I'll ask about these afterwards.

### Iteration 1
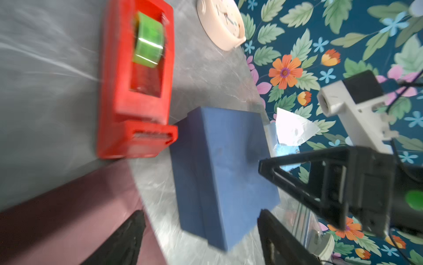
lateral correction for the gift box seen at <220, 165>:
Right

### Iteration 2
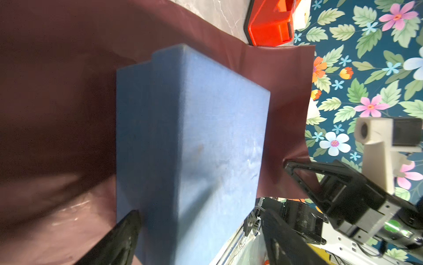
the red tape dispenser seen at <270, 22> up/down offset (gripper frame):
Up: 13cm

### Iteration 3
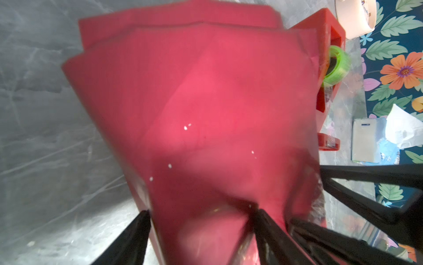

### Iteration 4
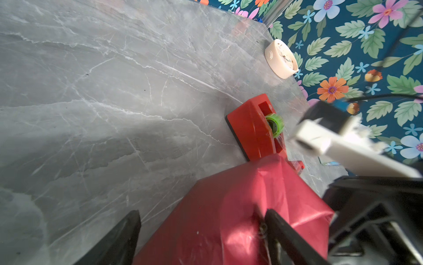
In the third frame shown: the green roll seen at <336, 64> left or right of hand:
Right
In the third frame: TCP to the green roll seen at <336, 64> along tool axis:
11cm
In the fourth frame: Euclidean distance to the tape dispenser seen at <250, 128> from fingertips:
20cm
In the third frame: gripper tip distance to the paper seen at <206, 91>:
7cm
